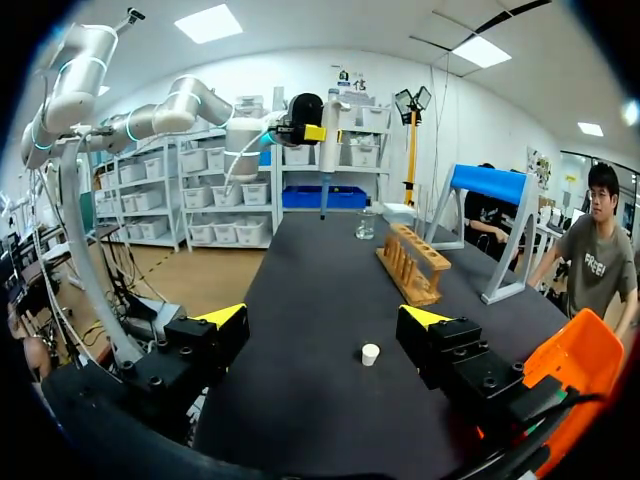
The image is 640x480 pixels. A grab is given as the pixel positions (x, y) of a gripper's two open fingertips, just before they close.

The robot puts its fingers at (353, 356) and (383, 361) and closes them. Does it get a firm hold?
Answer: Yes

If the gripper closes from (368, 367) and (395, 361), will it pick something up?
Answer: No

